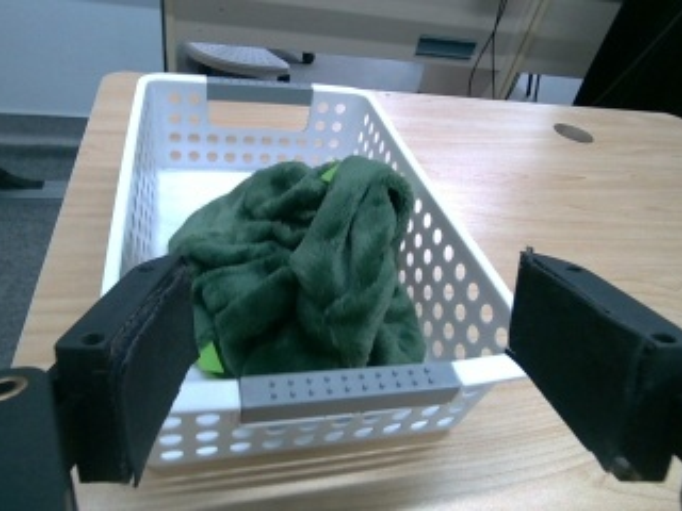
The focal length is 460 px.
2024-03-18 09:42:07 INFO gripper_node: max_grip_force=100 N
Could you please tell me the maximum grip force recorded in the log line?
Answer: The maximum grip force recorded is 100 N.
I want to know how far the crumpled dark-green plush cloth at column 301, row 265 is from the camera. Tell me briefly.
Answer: The crumpled dark-green plush cloth at column 301, row 265 sits about 20.2 cm away.
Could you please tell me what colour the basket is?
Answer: White with grey handles
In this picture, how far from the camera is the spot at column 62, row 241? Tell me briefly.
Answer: Its depth is about 28.1 cm.
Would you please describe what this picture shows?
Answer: A crumpled dark-green plush cloth lies in a white plastic basket with grey handles on a wooden table, with two black gripper fingers in the foreground.
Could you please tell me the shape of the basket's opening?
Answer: Roughly rectangular
